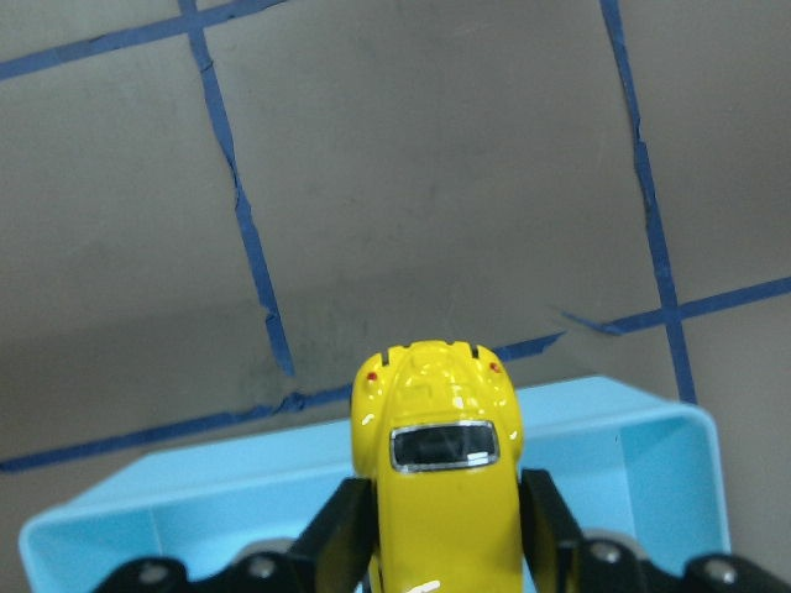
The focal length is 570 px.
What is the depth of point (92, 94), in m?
0.343
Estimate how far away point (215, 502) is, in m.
0.361
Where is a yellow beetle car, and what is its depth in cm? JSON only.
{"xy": [438, 437], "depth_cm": 14.8}
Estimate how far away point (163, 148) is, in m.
0.345
